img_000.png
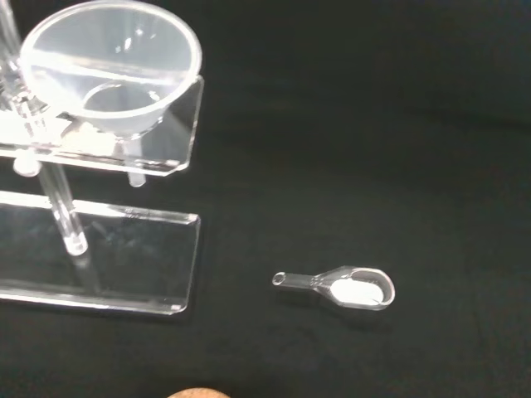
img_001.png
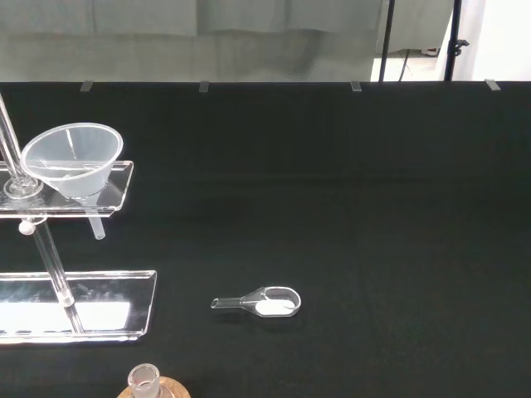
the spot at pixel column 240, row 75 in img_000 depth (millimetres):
599
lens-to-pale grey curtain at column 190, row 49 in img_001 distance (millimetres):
1398
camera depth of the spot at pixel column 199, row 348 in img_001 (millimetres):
568
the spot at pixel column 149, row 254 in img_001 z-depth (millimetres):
676
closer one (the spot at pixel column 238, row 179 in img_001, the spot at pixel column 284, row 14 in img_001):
spot at pixel column 238, row 179 in img_001
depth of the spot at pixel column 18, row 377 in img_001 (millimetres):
537
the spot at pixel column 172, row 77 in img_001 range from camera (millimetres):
1447
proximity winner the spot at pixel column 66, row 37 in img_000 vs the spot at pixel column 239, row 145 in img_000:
spot at pixel column 66, row 37 in img_000
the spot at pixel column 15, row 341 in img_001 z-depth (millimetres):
570
